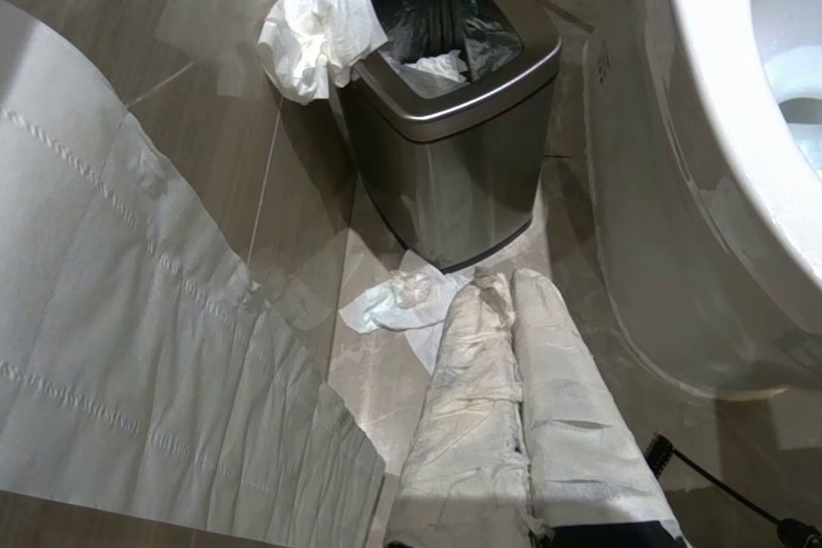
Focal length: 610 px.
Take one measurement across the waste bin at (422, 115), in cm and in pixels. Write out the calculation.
True size ~ 20.8 cm
Opposite edges: (340, 100), (545, 138)
Size in the image = sqrt((545 - 340)**2 + (138 - 100)**2) = 208 px
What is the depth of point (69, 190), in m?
0.15
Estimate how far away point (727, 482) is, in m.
0.69
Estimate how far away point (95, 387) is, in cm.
16.6
